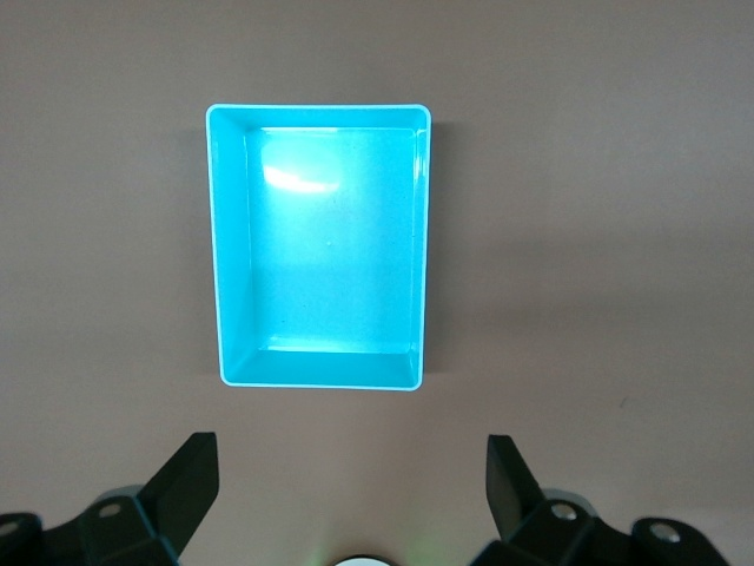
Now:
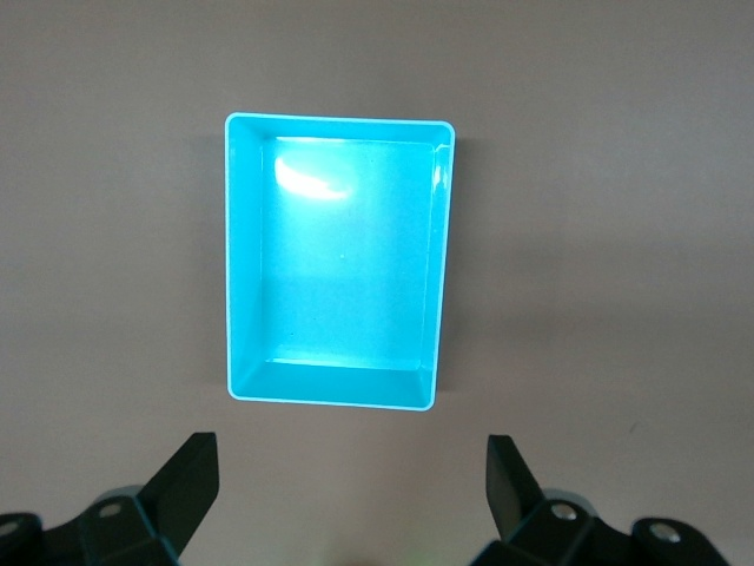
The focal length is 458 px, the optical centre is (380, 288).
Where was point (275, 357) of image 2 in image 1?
[267, 345]
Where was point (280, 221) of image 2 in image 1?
[267, 211]
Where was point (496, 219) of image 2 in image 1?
[479, 202]
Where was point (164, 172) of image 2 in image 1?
[151, 167]
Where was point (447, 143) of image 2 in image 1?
[424, 127]
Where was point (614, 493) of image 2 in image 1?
[605, 468]
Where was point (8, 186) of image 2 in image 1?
[1, 187]
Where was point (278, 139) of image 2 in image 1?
[262, 130]
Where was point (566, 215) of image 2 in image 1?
[547, 195]
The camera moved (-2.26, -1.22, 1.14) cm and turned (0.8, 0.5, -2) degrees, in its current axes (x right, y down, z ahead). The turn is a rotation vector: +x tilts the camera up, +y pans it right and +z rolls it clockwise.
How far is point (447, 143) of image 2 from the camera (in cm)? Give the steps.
Match in image 1: (424, 127)
Lens distortion: small
With the camera's turn undone = (424, 127) rotated by (-0.8, -0.5, 2) degrees = (425, 136)
Shift in x = 425 - 447 = -22 px
Pixels from centre = 425 - 380 = 45 px
Depth = (focal length * move right - pixels from centre * move ahead) / shift = (458 * (-2.26) - 45 * 1.14) / (-22) = (-1035.08 - 51.3) / (-22) = -1086.38 / (-22) = 49.4 cm
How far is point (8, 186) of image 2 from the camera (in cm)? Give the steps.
Match in image 1: (1, 187)
Lens distortion: small
With the camera's turn undone = (1, 187) rotated by (-0.8, -0.5, 2) degrees = (-1, 180)
Shift in x = -1 - 8 = -9 px, too small to triangulate
Depth by eye ≈ 59.4 cm
